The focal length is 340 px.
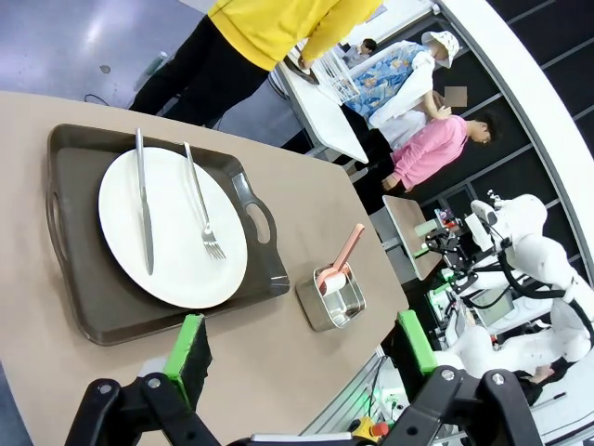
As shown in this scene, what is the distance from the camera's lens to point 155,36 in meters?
2.107

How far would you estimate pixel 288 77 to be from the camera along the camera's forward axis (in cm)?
137.6

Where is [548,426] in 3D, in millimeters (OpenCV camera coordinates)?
(2552, 2001, 2282)

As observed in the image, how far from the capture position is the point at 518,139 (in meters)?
3.253

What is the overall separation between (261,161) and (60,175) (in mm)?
492

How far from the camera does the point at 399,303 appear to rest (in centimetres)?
109.4

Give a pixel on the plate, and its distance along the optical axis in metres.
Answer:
(172, 228), 0.463 metres

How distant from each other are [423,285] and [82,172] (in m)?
2.096

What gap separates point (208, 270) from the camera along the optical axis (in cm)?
47.8

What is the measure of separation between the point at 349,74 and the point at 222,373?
2.247m

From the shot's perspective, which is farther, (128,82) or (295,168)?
(128,82)

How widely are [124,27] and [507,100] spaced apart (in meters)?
3.919

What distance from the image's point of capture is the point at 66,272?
12.09 inches

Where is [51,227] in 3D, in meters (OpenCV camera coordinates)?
(-0.279, -0.001, 0.314)

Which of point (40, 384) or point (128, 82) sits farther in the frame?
point (128, 82)

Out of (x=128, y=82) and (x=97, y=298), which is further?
(x=128, y=82)

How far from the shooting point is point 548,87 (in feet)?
9.319

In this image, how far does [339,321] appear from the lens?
2.246ft
